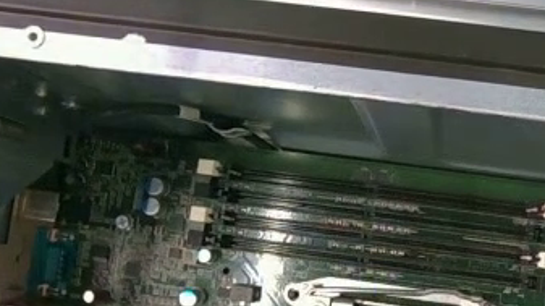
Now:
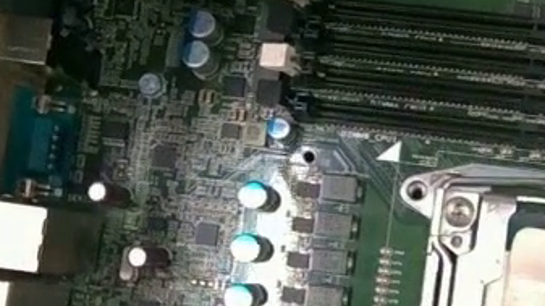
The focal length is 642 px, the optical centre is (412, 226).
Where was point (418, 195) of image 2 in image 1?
[294, 297]
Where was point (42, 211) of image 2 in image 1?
out of view
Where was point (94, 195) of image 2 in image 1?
[87, 298]
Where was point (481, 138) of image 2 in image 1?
[335, 260]
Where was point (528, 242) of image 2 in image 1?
out of view
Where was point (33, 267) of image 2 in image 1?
out of view
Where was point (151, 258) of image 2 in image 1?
out of view
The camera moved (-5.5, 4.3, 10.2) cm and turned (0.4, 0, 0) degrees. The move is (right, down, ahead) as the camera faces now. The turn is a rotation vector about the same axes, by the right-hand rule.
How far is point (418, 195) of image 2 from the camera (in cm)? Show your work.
Same point in image 1: (294, 297)
Lens distortion: small
Without the rotation = (294, 297) rotated by (-0.4, 0, 0) degrees = (294, 302)
Shift in x = 294 - 418 = -124 px
Pixels from centre = 294 - 412 = -118 px
Depth = (focal length · move right - pixels from centre · move ahead) / shift = (642 · (-5.5) - (-118) · 10.2) / (-124) = (-3531 - (-1203.6)) / (-124) = -2327.4 / (-124) = 18.8 cm
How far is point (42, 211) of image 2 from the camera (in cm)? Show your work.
Same point in image 1: out of view, so can't triangulate
Estimated depth ≈ 16.1 cm
